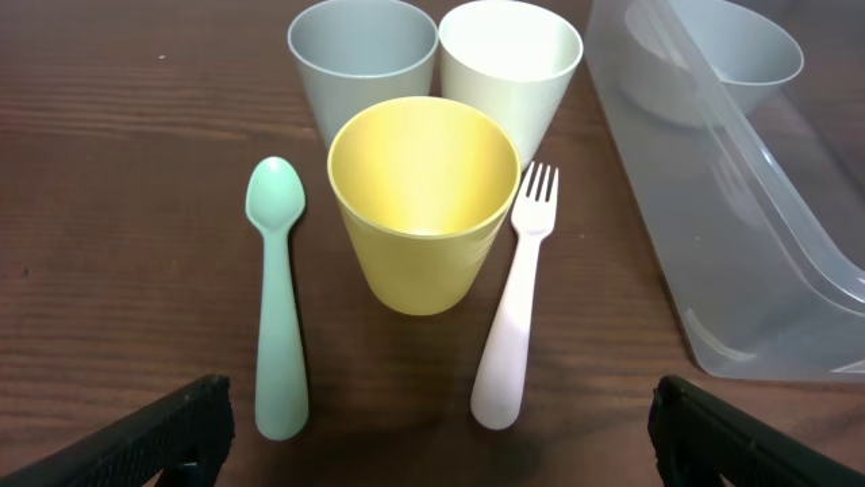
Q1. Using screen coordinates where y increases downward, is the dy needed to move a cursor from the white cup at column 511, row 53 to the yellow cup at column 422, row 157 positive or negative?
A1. Positive.

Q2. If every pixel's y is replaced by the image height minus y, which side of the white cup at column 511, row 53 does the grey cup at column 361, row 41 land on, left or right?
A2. Left.

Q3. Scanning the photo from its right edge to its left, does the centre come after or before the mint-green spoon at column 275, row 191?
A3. Before.

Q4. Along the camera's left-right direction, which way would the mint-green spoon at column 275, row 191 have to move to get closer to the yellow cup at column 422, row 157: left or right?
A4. Right.

